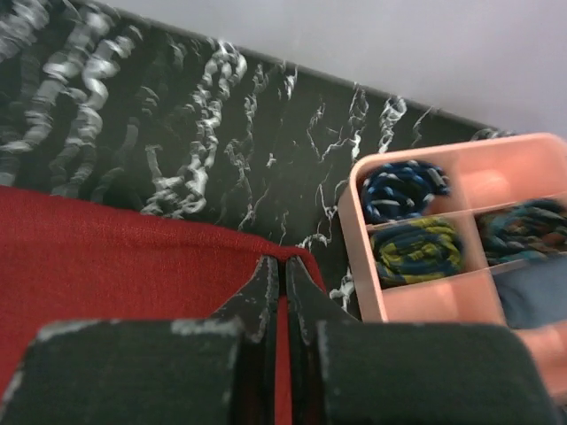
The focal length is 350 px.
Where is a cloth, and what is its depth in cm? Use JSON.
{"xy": [400, 189], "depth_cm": 33.9}
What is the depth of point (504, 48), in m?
0.326
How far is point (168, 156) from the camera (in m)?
0.378
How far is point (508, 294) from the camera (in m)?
0.313
